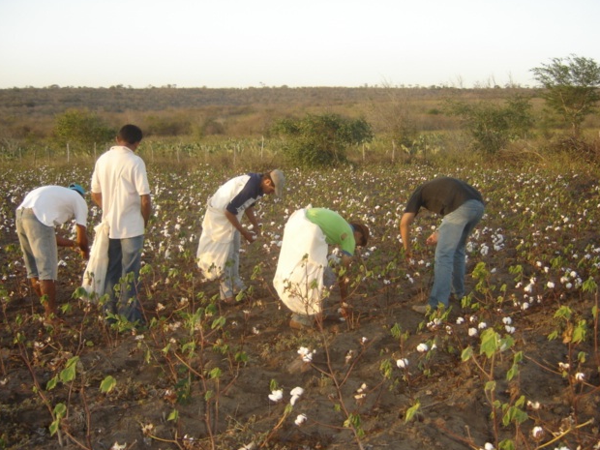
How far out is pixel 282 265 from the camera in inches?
196

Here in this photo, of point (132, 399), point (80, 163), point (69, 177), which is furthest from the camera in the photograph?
point (80, 163)

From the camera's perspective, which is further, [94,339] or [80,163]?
[80,163]

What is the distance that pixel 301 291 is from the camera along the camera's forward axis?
15.7 feet

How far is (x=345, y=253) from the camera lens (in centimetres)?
470

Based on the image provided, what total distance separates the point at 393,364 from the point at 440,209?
1.63 meters

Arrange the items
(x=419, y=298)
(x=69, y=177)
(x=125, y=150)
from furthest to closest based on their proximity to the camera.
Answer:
(x=69, y=177)
(x=419, y=298)
(x=125, y=150)

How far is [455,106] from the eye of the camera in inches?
774

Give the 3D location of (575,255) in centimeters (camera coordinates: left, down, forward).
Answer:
(-288, 32, 619)

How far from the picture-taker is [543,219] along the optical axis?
8950mm

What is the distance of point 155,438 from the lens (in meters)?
3.29

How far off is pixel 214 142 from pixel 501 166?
17877mm

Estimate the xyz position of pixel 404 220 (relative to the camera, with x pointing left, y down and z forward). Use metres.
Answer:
(-0.91, -0.04, 5.18)

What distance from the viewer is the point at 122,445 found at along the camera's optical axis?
10.2 ft

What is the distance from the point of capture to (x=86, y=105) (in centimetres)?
5704

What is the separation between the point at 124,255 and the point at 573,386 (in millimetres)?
3521

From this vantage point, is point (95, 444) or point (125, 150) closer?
point (95, 444)

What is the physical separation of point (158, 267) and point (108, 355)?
89.3 inches

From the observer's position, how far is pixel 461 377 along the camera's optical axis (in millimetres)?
4011

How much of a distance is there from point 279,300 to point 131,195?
1.77 metres

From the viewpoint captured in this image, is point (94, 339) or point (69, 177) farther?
point (69, 177)

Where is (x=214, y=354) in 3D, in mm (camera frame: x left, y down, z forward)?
(655, 992, 4506)

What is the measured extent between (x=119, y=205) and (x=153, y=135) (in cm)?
3696
